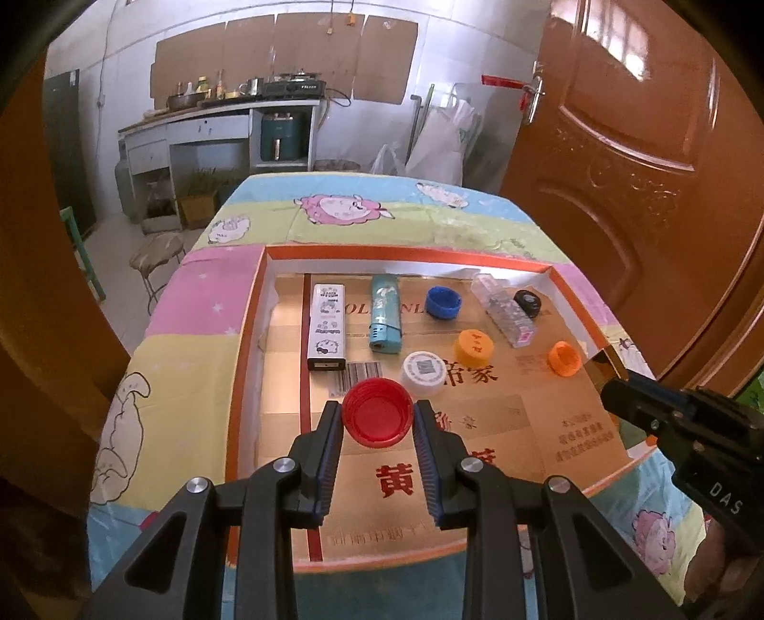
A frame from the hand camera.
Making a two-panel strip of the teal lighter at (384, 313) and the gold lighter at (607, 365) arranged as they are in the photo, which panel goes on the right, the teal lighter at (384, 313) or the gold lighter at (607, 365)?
The gold lighter
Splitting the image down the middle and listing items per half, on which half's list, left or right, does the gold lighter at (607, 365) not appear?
Left
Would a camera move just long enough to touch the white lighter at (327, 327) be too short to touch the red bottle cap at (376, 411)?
No
